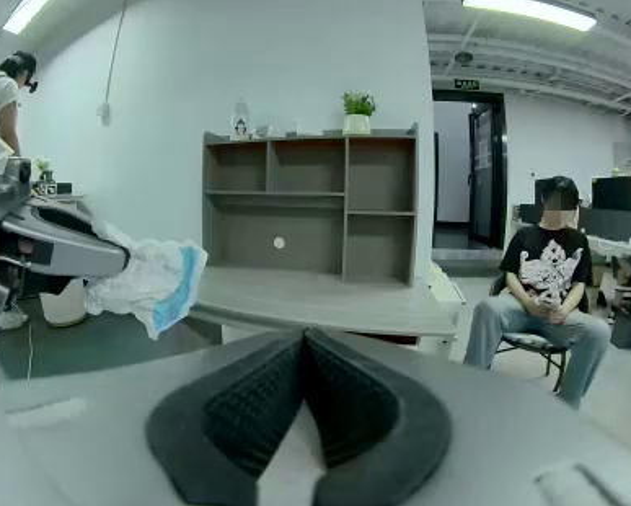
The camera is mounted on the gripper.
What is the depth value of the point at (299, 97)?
929 millimeters
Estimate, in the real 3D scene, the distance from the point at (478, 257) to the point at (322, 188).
3397 millimeters
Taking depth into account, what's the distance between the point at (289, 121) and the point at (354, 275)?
722 millimeters
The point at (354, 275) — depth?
1052 millimeters
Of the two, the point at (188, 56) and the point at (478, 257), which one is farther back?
the point at (478, 257)
